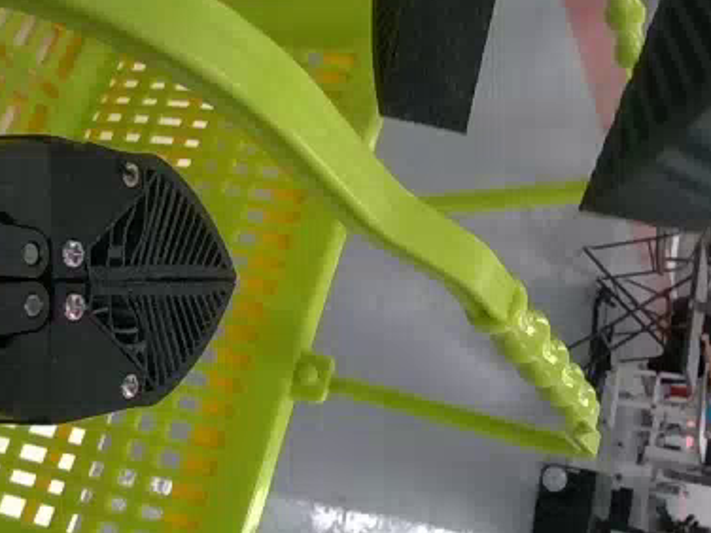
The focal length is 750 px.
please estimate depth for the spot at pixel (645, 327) About 5.16 m.
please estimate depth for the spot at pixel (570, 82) About 4.23 m.
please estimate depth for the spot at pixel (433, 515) About 2.85 m.
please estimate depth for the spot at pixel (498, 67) About 3.25 m.
